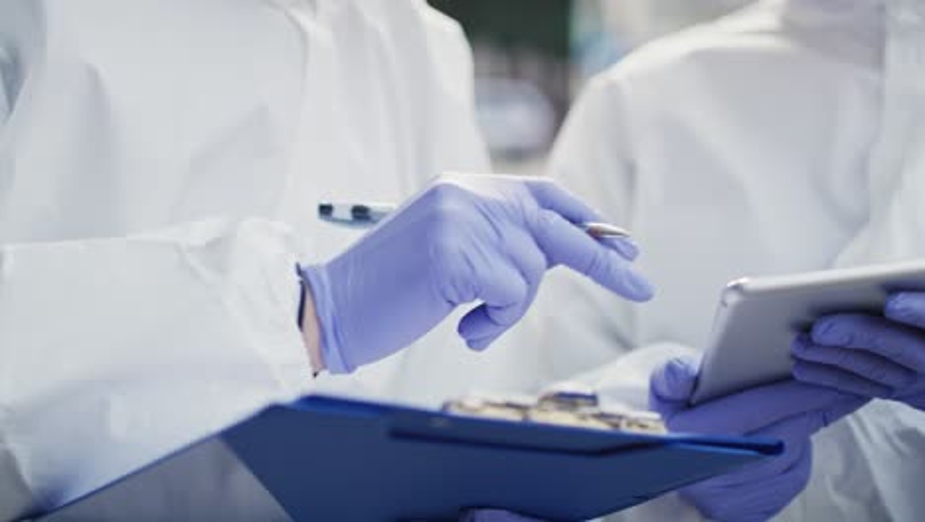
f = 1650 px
Guess how far the pen is from the lens.
Answer: 80.0 cm
Distance of the clipboard clip from the lens?
Answer: 69.7 cm
If I drew a straight line from the clipboard clip @ (560, 410) to the pen @ (382, 210), how long would it be?
Answer: 15.7 cm
